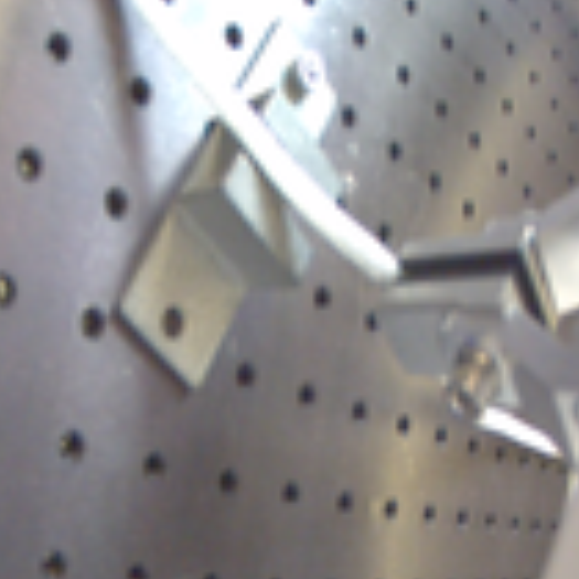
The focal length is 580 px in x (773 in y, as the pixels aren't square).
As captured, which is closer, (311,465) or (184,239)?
(184,239)

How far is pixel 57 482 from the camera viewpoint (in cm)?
14.2

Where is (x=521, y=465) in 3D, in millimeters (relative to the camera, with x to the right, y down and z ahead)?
(123, 70, 285)

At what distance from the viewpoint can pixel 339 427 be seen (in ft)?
0.666

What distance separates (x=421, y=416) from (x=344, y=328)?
5.3 cm

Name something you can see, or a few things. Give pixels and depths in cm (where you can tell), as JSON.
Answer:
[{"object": "fixture", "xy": [206, 261], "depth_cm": 16.7}, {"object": "cable", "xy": [317, 206]}]

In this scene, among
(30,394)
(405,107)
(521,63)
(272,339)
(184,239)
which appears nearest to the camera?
(30,394)

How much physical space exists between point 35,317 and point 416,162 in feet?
0.500

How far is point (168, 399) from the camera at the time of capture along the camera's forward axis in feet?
0.533

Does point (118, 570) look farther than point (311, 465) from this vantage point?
No

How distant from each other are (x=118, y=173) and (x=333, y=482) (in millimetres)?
109

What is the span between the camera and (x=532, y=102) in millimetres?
291

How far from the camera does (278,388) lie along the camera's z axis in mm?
187

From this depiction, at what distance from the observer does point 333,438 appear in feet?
0.661

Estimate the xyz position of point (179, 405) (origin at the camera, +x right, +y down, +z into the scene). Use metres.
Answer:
(-0.032, 0.025, 0.165)

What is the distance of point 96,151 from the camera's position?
14.9cm

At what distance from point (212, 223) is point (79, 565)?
8.0 cm

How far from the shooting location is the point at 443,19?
0.242 meters
